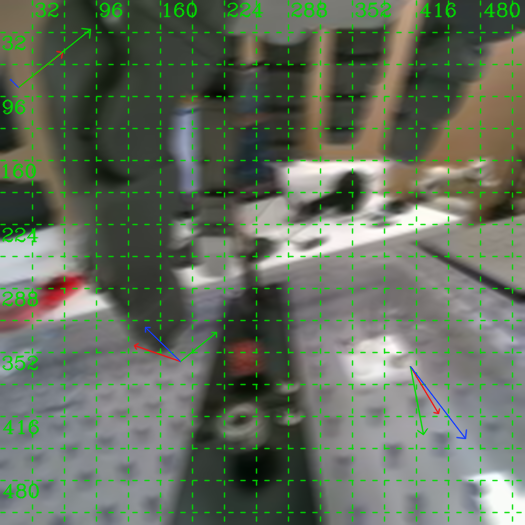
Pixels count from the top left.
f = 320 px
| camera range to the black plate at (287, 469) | 0.152 m |
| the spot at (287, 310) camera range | 0.308 m |
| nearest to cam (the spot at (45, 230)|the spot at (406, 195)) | the spot at (45, 230) |
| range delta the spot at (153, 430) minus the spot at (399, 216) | -0.622 m |
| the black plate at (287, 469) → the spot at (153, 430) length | 0.103 m |
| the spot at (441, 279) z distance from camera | 0.309 m |
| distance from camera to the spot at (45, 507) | 0.175 m |
